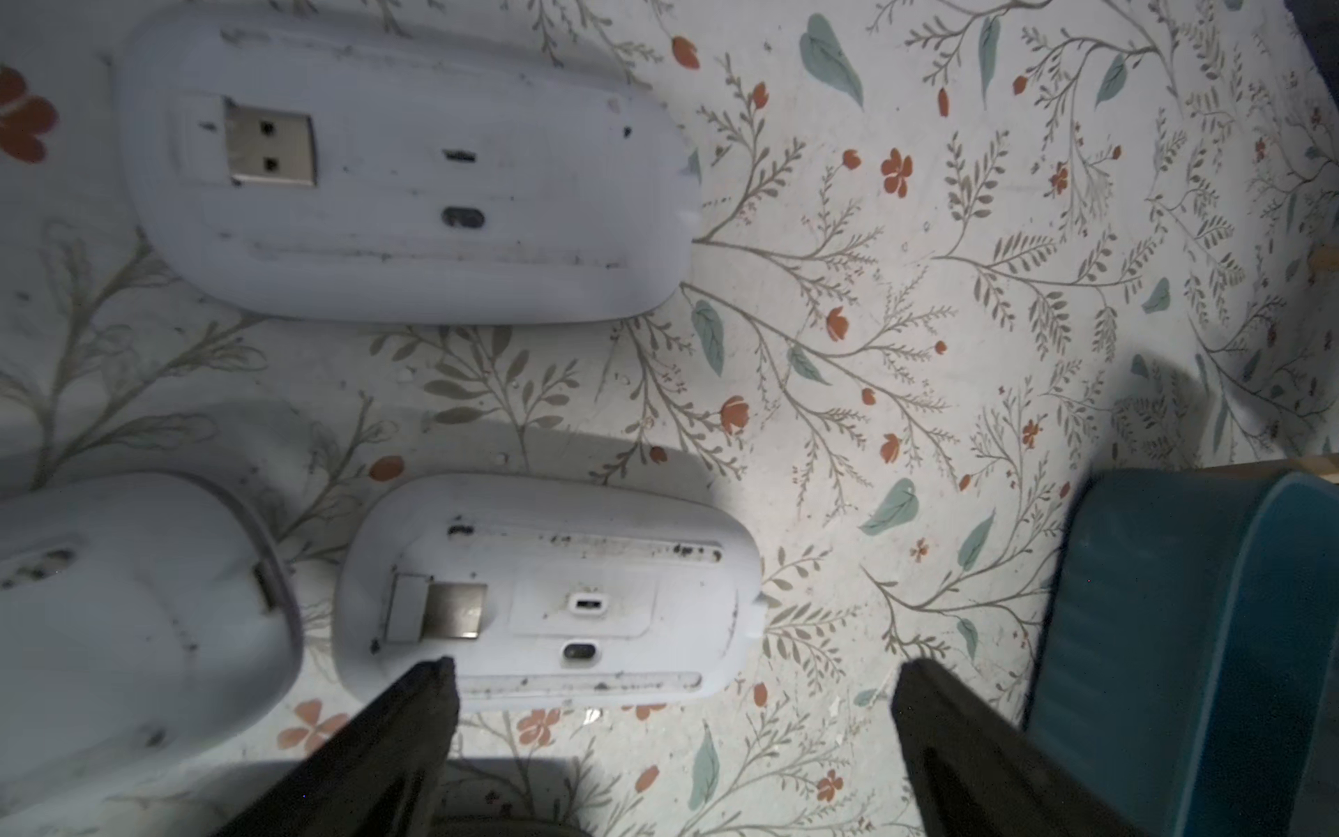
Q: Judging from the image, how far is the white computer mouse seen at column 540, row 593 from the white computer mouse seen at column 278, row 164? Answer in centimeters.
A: 9.7 cm.
